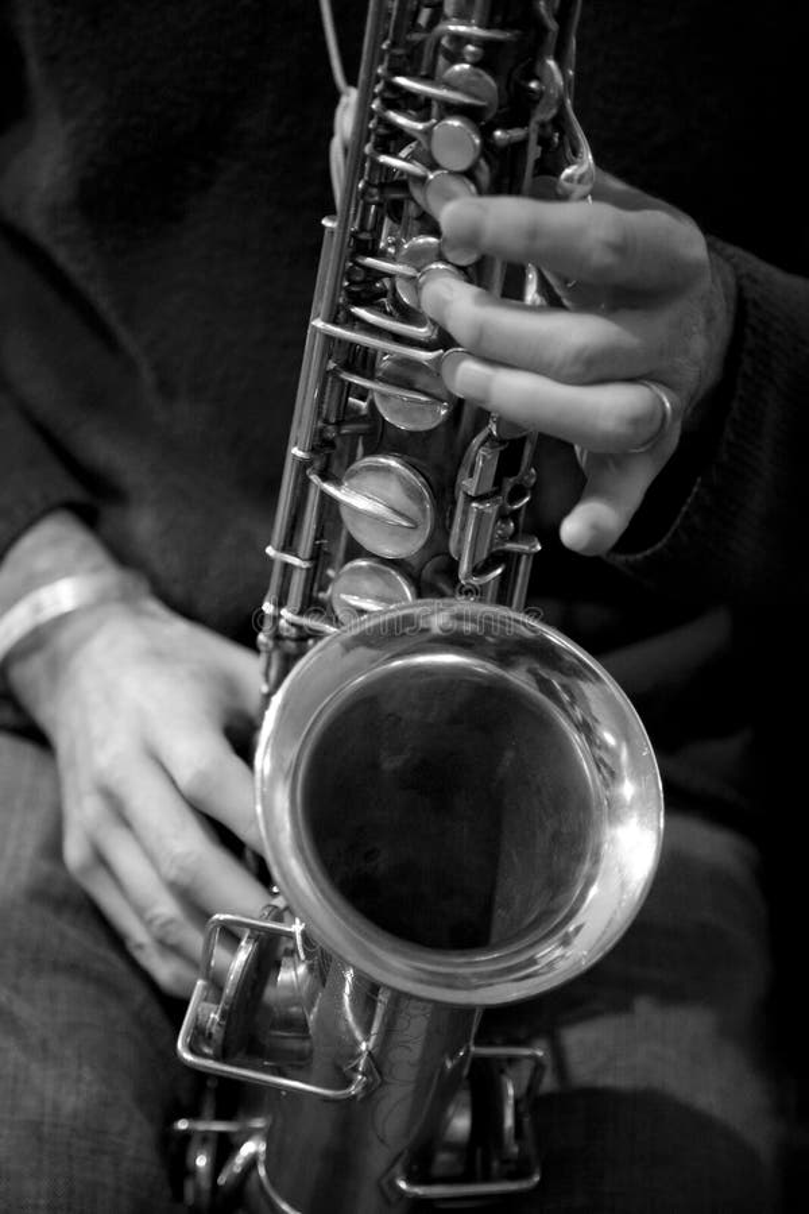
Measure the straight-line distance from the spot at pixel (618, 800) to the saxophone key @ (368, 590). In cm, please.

11.2 centimetres

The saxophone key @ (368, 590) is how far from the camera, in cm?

62.6 centimetres

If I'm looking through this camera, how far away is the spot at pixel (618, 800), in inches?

22.5 inches

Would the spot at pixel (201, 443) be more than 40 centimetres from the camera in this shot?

yes

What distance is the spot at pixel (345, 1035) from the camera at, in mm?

589 millimetres

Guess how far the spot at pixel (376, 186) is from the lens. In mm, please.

576 millimetres

